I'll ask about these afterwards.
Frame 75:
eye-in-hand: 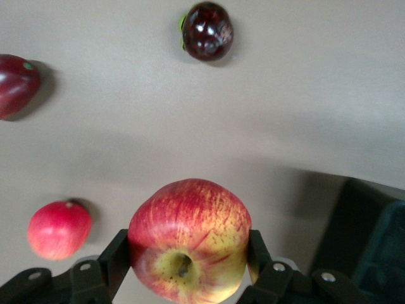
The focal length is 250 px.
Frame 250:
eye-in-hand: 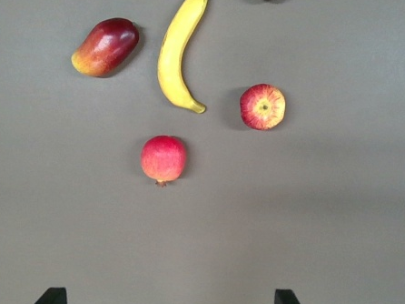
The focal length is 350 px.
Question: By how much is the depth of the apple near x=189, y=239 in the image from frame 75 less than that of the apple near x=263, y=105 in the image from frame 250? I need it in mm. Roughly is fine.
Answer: 435mm

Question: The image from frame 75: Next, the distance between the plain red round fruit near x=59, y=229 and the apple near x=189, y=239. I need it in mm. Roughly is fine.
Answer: 279mm

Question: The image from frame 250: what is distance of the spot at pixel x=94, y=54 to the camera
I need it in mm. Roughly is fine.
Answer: 569mm

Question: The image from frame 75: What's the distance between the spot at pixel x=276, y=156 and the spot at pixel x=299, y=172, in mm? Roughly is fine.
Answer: 40mm

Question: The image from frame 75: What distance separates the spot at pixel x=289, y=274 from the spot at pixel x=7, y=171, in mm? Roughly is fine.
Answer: 442mm

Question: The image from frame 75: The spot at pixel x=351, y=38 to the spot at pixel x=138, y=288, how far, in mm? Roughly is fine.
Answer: 474mm

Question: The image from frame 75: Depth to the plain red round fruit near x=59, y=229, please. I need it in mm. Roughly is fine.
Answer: 322mm

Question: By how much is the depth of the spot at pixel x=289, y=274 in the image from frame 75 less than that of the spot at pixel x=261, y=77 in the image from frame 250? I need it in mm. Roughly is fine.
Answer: 505mm

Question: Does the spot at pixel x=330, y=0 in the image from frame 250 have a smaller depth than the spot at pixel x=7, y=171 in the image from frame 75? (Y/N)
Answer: N

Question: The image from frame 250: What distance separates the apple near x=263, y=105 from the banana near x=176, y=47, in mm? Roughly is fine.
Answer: 166mm

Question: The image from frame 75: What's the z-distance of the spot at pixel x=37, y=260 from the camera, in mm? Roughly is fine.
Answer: 414mm

